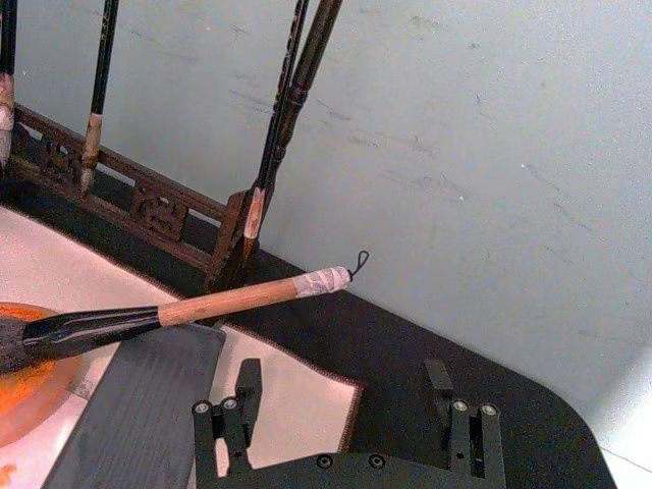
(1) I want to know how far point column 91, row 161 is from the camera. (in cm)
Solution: I'd say 30.6 centimeters.
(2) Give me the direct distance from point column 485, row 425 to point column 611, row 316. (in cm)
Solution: About 37.8 centimeters apart.
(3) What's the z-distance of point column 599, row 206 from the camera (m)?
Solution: The camera is 0.380 meters from point column 599, row 206.
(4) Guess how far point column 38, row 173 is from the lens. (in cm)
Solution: Somewhere near 33.8 centimeters.
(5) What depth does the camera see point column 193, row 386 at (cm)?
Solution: Approximately 23.1 centimeters.
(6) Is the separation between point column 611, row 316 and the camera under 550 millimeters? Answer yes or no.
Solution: Yes
